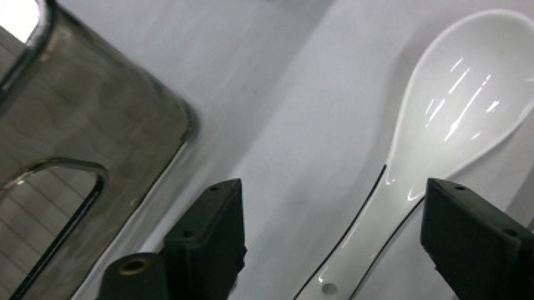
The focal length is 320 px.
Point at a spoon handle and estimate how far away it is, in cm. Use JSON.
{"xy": [327, 293], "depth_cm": 12.8}
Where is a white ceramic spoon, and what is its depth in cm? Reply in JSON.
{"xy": [478, 79], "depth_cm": 12.4}
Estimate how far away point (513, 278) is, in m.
0.067
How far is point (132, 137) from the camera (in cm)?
10.6
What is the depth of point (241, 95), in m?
0.140
